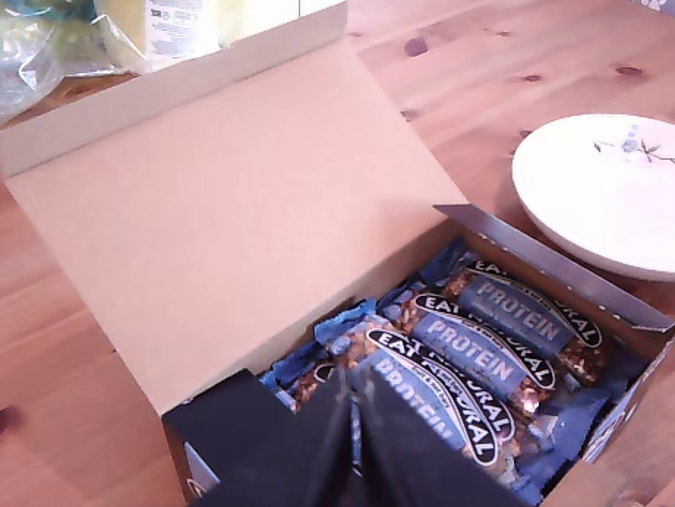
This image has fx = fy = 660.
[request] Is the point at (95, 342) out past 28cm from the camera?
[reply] Yep
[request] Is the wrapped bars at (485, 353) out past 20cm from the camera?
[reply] Yep
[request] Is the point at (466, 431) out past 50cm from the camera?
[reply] Nope
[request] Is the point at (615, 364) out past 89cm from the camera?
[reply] Nope
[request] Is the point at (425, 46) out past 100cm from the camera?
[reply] Nope
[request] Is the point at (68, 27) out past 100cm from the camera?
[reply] Nope
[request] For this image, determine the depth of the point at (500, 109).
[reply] It's 66.6cm away.
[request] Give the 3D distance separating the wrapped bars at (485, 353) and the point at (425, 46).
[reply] I'd say 48.4cm.
